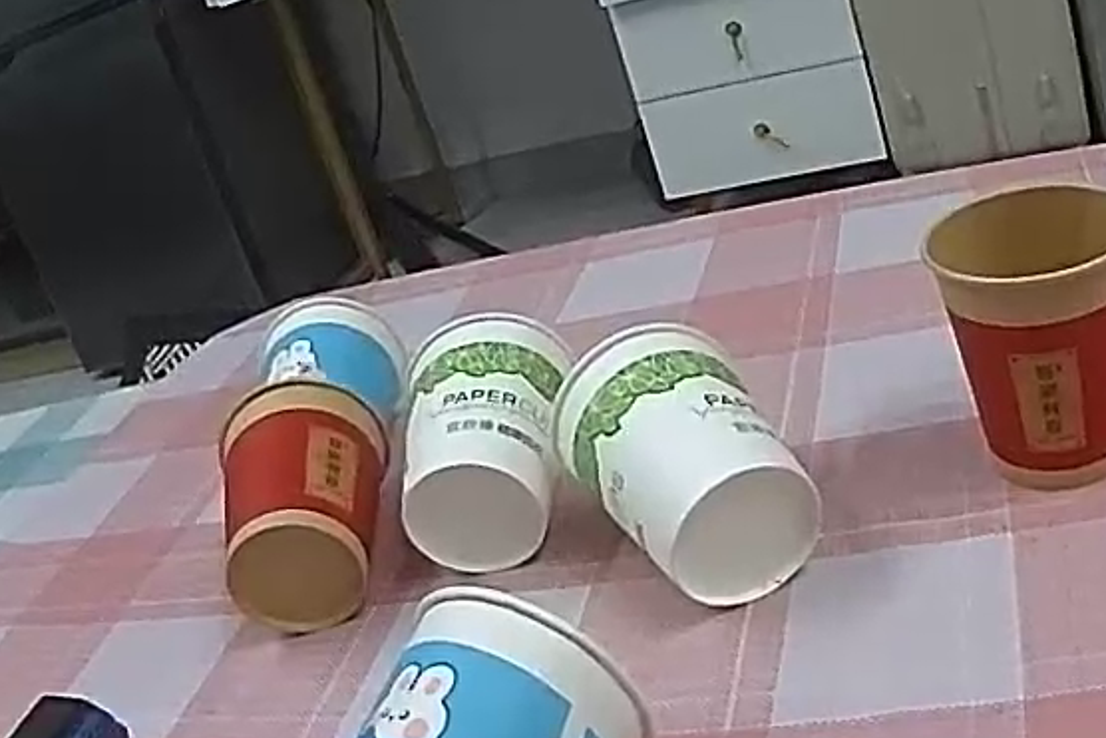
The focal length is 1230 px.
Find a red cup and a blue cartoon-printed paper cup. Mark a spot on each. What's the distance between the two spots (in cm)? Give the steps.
Red cup: at (1051, 357), depth ≈ 36.5 cm
Blue cartoon-printed paper cup: at (498, 733), depth ≈ 28.7 cm
Gap in the image plane ≈ 18.7 cm
Depth gap = 36.5 - 28.7 = 7.8 cm
Straight-line distance = sqrt(gap in the image plane^2 + depth gap^2) = sqrt(18.7^2 + 7.8^2) = 20.3 cm
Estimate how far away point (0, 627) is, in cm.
52.1
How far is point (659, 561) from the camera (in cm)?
37.9
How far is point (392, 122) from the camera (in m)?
2.289
